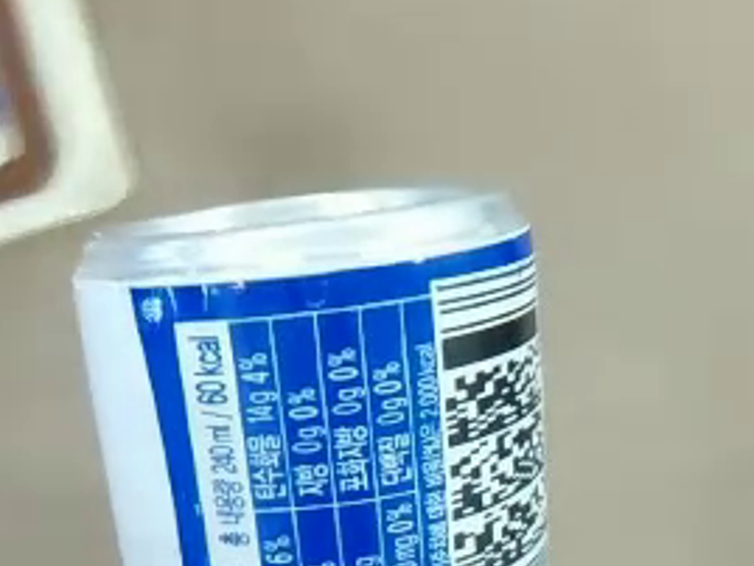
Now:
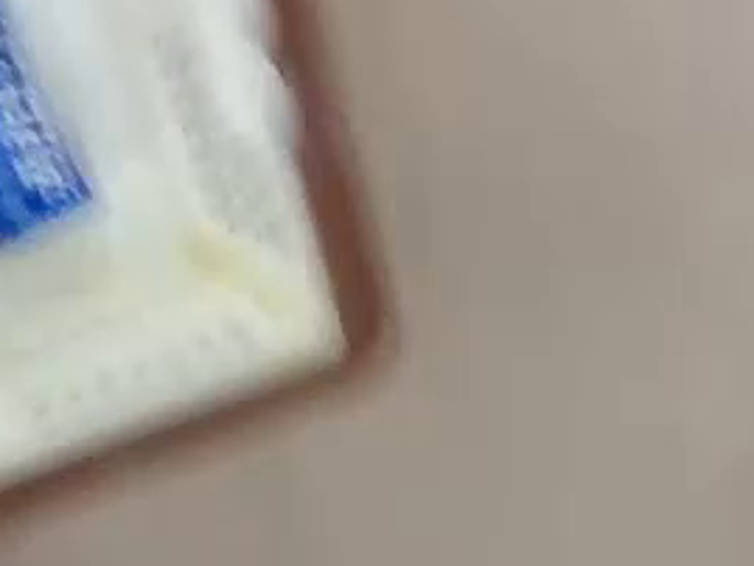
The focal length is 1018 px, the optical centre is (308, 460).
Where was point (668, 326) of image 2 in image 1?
[635, 302]
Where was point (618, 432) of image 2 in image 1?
[574, 409]
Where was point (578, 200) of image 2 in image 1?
[526, 160]
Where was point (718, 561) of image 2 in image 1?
out of view
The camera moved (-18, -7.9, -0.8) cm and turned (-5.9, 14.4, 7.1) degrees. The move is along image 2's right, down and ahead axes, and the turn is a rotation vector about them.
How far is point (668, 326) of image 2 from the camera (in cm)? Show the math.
In image 1: (635, 302)
Lens distortion: too large to triangulate
Depth by eye ≈ 55.8 cm
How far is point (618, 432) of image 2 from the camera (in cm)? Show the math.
In image 1: (574, 409)
Lens distortion: too large to triangulate
Depth by eye ≈ 57.0 cm
